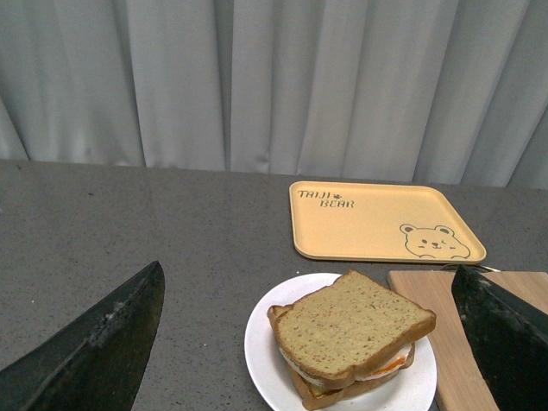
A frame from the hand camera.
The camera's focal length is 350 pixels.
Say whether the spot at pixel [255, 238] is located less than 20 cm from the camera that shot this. Nope.
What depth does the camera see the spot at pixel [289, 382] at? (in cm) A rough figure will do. Approx. 33 cm.
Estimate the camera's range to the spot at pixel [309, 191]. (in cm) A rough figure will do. Approx. 69 cm.
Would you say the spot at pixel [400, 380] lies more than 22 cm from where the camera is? Yep.
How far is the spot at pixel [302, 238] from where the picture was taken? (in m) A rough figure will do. Approx. 0.56 m.
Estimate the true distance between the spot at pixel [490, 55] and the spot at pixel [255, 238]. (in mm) Approx. 532 mm.
